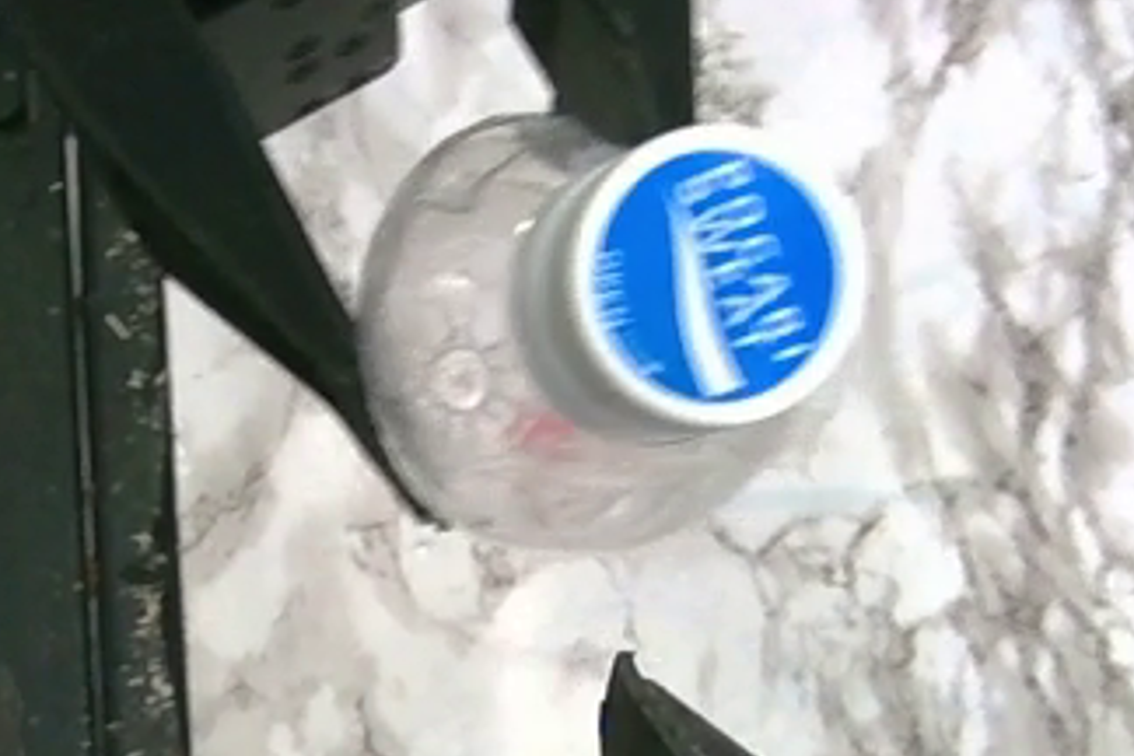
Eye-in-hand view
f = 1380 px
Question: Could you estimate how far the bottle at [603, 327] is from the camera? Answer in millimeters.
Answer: Approx. 131mm.

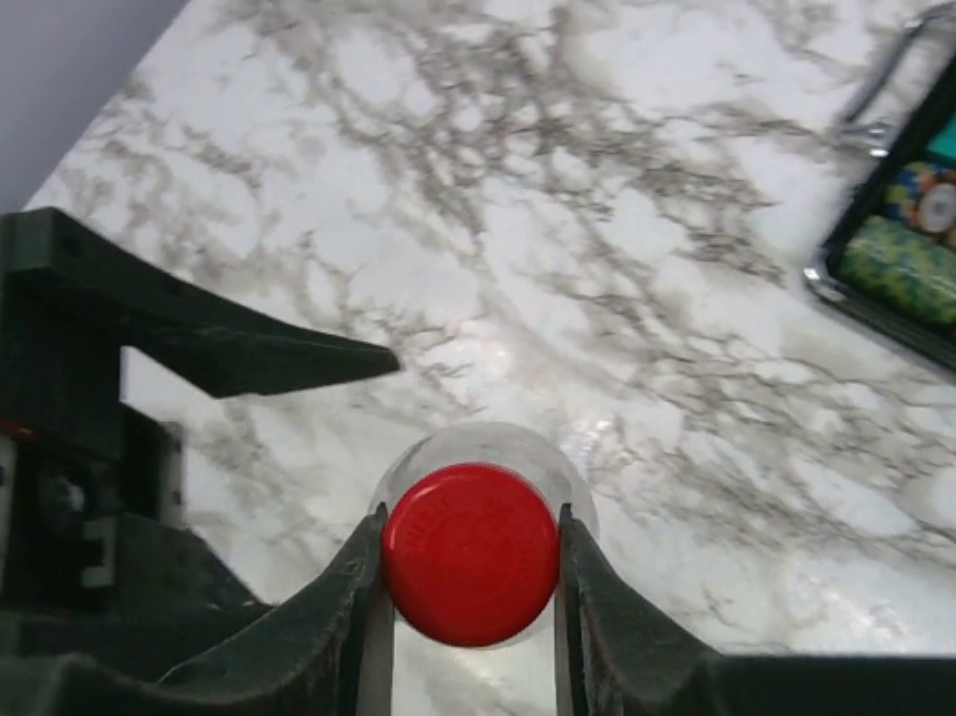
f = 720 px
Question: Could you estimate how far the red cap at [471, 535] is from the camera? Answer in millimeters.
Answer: Approx. 125mm.

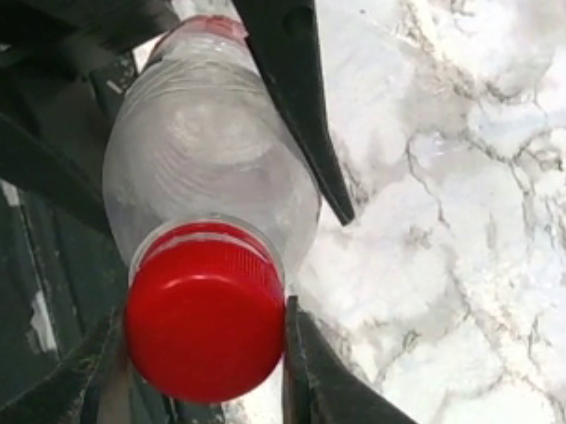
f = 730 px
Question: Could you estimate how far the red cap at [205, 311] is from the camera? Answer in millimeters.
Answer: Approx. 133mm.

